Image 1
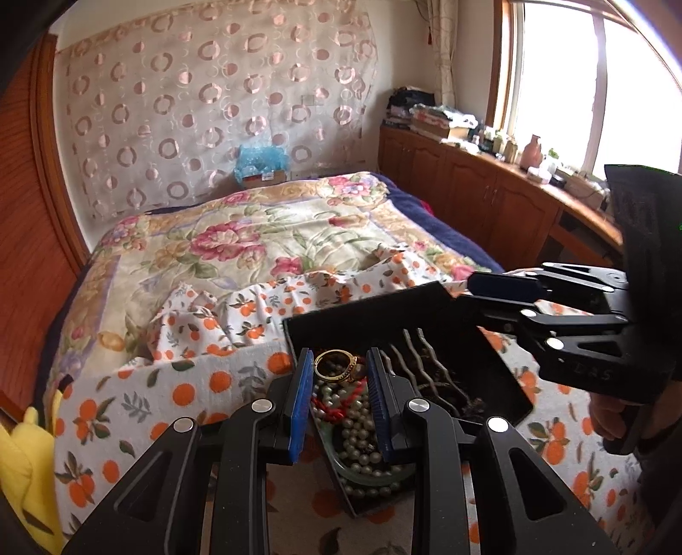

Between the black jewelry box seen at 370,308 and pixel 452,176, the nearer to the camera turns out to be the black jewelry box seen at 370,308.
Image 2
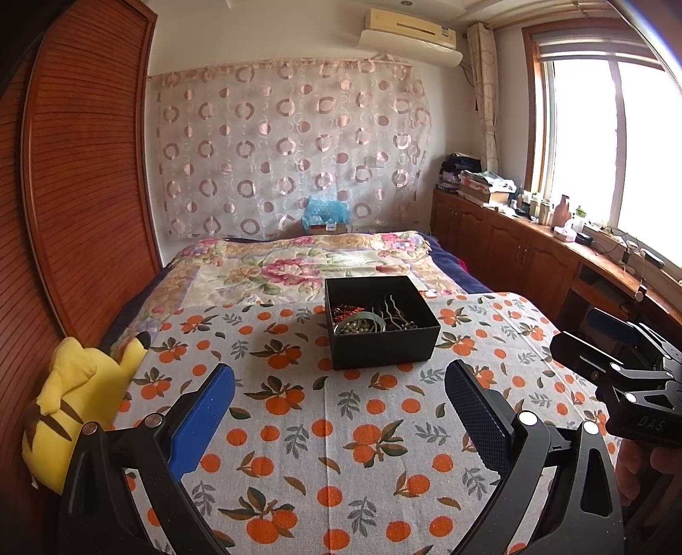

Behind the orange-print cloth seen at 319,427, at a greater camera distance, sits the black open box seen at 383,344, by 53 millimetres.
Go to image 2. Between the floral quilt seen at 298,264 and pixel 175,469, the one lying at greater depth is the floral quilt seen at 298,264.
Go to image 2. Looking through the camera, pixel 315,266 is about 1213 millimetres away.
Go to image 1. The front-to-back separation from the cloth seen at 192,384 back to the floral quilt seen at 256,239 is 681 millimetres.
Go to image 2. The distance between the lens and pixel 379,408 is 259 millimetres.
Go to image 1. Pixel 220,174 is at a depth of 1601 millimetres.
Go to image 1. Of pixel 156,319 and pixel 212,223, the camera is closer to pixel 156,319.
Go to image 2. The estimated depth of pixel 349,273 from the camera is 1154 millimetres.
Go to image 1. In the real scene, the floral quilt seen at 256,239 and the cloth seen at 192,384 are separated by 746 millimetres, point to point.
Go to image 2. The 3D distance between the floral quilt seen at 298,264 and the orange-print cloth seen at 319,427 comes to 1032 millimetres.
